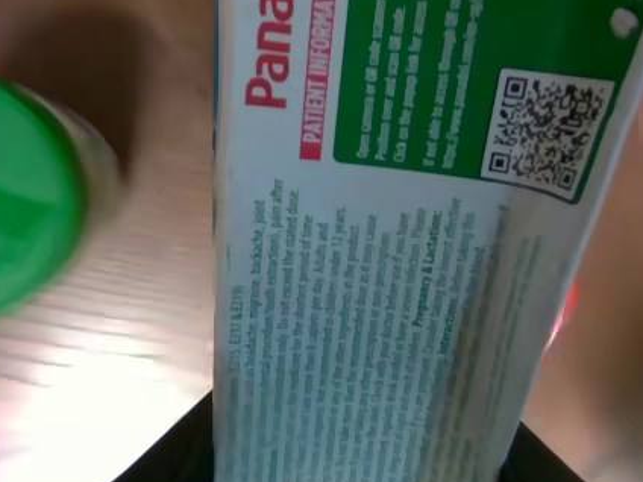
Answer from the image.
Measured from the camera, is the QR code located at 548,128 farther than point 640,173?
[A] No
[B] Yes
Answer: A
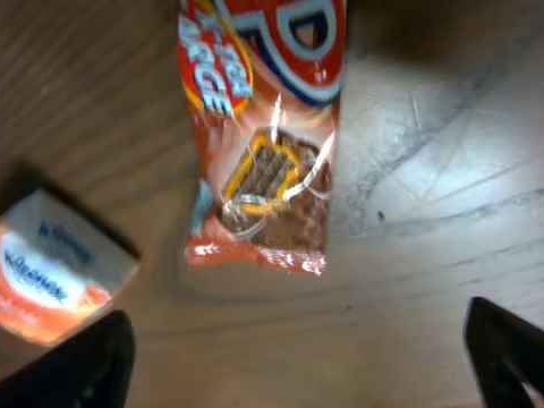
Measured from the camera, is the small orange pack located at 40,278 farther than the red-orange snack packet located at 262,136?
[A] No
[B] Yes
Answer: B
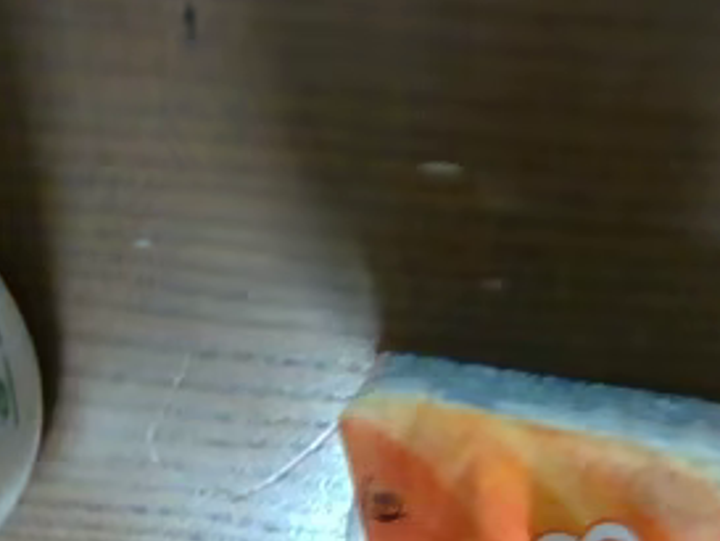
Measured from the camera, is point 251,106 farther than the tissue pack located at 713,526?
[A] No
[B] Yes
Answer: B
